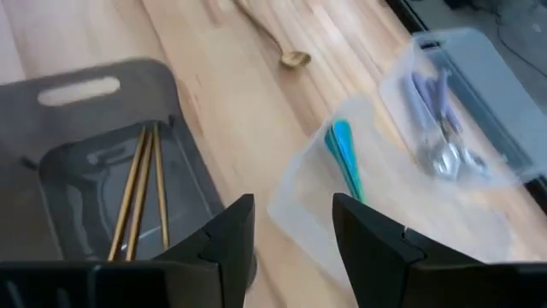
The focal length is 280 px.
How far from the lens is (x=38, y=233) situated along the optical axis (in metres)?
0.224

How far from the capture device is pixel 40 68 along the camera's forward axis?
0.279m

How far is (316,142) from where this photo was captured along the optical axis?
1.081ft

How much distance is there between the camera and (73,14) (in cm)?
31.3

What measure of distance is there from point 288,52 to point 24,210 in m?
0.325

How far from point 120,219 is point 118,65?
13.1 centimetres

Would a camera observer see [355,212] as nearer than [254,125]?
Yes

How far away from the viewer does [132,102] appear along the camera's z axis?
0.814 feet

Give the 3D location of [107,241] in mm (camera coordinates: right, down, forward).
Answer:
(-140, 72, 235)

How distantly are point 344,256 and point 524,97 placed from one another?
0.404 meters

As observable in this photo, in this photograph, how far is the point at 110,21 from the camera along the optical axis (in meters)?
0.322

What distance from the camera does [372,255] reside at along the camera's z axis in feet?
0.251

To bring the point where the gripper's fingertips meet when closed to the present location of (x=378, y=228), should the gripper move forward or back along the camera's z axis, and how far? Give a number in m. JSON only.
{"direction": "back", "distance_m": 0.033}

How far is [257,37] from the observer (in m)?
0.371

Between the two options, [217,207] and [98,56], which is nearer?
[217,207]

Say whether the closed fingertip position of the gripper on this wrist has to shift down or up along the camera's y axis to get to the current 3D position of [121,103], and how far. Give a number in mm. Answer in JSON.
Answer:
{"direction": "up", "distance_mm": 66}

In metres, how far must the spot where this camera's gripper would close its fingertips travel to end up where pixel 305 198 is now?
0.192

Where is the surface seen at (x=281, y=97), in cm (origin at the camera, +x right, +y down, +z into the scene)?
(1.2, -7.3, 34.3)

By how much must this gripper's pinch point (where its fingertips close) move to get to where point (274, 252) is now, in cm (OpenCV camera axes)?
(-0.7, 7.4, 15.9)

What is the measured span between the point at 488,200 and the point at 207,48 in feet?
1.360

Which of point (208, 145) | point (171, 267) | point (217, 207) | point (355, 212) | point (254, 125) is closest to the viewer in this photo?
point (171, 267)

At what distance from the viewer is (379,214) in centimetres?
8.7

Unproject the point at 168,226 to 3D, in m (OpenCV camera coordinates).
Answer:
(-0.094, 0.063, 0.252)

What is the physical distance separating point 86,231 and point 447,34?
0.463 meters

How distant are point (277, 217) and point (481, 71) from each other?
358 mm

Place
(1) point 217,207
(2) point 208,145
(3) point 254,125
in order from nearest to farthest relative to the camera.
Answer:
(1) point 217,207, (2) point 208,145, (3) point 254,125
